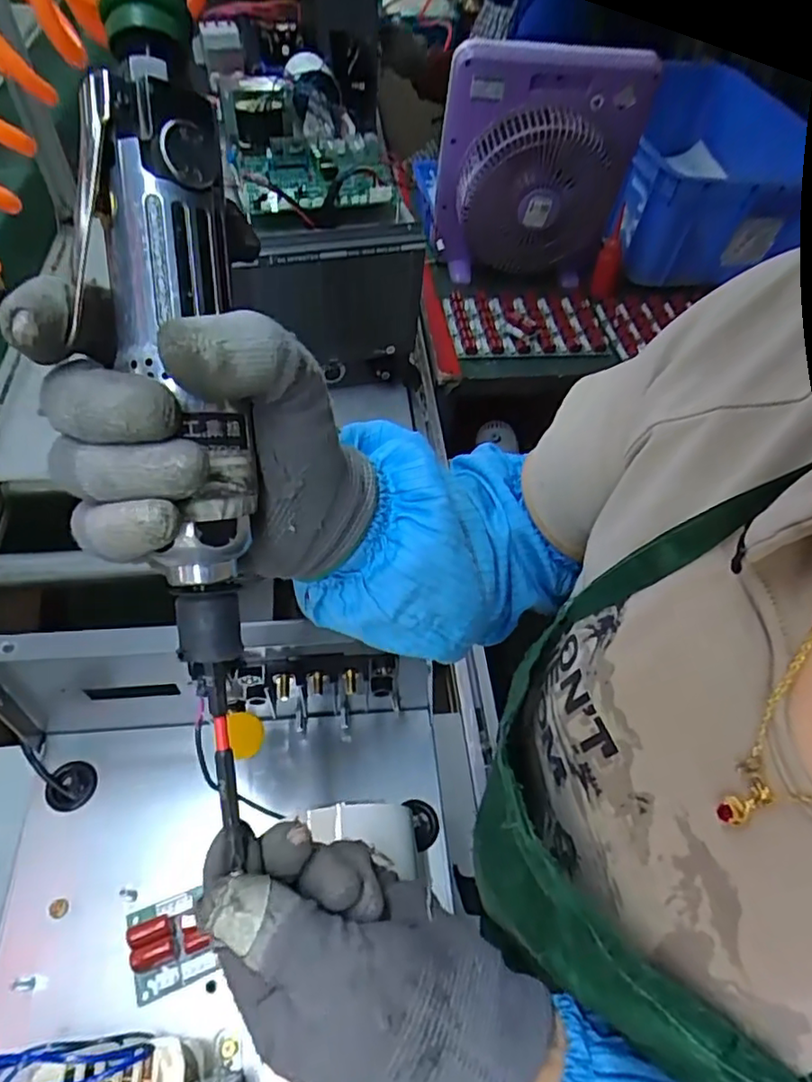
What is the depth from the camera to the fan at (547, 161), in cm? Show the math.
Edges: (564, 44), (564, 286)
Physical size across the view ≈ 39.3 cm
Size in the image = 286 - 44 = 242 px
Focal length ≈ 610 px
Distance from the camera = focal length · physical size / size in the image = 610 · 39.3 / 242 = 99.1 cm
